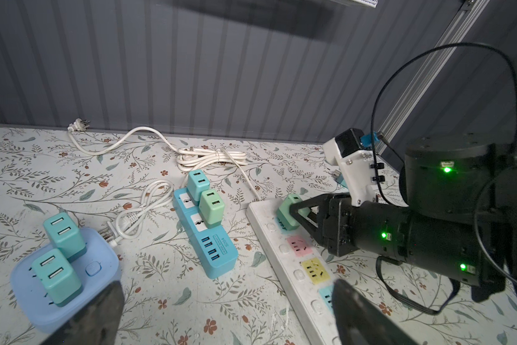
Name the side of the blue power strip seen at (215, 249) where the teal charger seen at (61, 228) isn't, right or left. right
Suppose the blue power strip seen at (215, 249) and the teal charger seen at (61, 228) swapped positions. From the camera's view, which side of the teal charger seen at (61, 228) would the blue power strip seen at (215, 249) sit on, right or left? left
